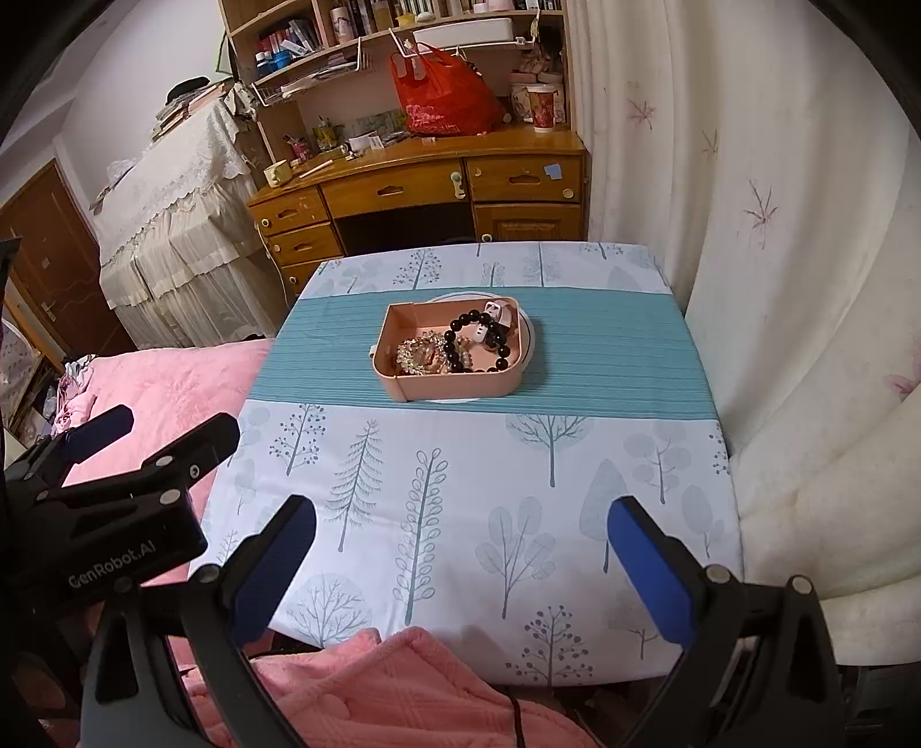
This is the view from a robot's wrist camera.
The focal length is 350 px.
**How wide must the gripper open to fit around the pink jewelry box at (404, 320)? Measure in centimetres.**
18.7

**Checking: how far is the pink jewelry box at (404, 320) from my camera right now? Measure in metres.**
0.484

